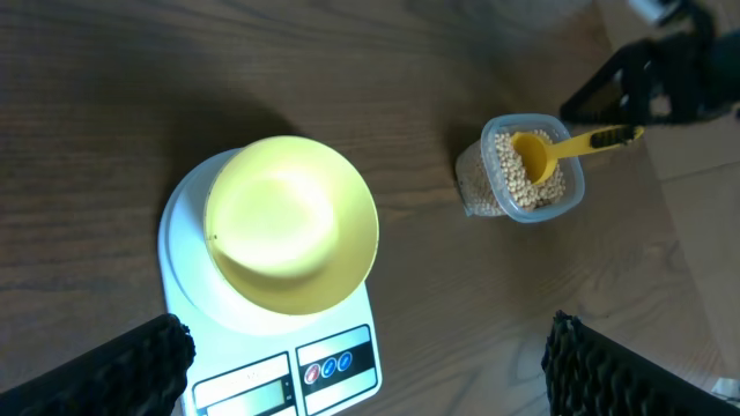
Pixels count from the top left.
Relative to the yellow scoop @ 540,154, is the gripper on the right or the left in this photo? Answer: Left.
Which is it in the photo: is the scale @ 281,365 to the left or to the right of the yellow scoop @ 540,154? Answer: Left.
Judging by the image, which way, down or up, should the yellow scoop @ 540,154 go to reach the scale @ 281,365? Answer: Down.
From where the camera sits, is the scale @ 281,365 farther or closer than the yellow scoop @ 540,154? Answer: Closer.
